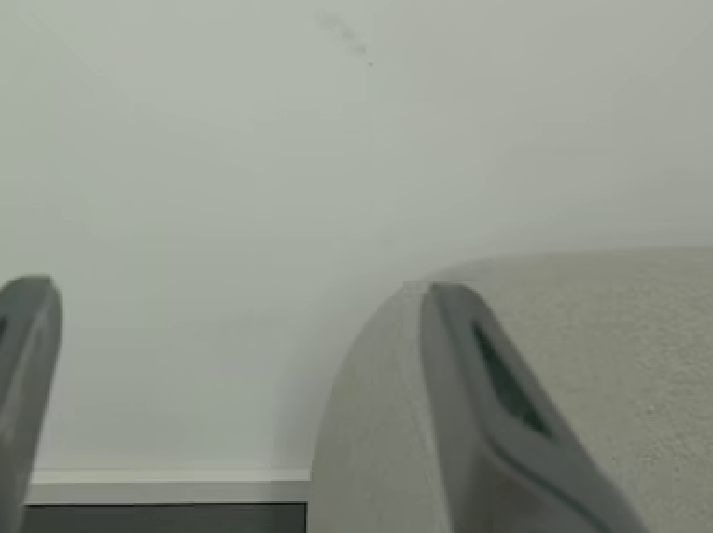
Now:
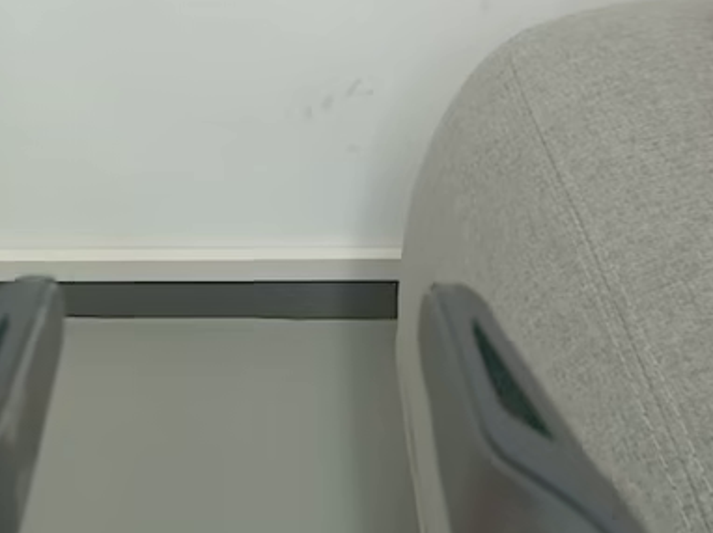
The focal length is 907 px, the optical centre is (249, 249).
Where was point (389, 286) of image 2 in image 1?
[298, 507]
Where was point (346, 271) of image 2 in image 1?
[258, 493]
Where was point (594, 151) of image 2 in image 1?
hidden
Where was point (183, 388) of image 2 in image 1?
out of view
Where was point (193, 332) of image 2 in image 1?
out of view
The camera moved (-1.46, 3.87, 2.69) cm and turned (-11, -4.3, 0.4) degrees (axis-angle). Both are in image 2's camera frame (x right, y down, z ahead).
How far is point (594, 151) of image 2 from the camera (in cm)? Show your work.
In image 1: hidden, so can't triangulate
Estimated depth ≈ 36.4 cm
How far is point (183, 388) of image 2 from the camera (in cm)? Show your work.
In image 1: out of view, so can't triangulate
Estimated depth ≈ 72.8 cm
